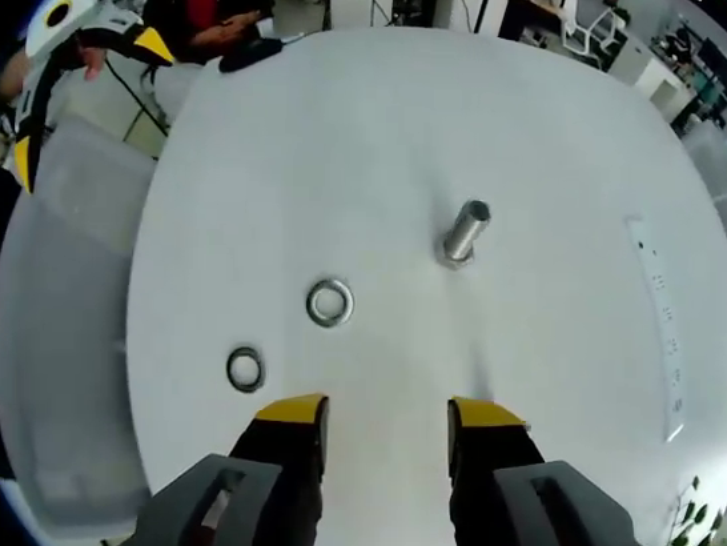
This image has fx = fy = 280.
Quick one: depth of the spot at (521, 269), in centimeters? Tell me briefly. The estimated depth of the spot at (521, 269) from the camera is 21.0 centimeters.
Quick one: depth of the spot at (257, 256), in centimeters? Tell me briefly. The estimated depth of the spot at (257, 256) from the camera is 21.9 centimeters.
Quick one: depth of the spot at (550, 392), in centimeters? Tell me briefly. The estimated depth of the spot at (550, 392) from the camera is 17.6 centimeters.
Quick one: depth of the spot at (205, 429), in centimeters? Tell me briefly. The estimated depth of the spot at (205, 429) from the camera is 17.3 centimeters.
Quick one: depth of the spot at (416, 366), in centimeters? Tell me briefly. The estimated depth of the spot at (416, 366) from the camera is 18.9 centimeters.
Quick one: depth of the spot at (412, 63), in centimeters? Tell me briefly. The estimated depth of the spot at (412, 63) from the camera is 31.3 centimeters.
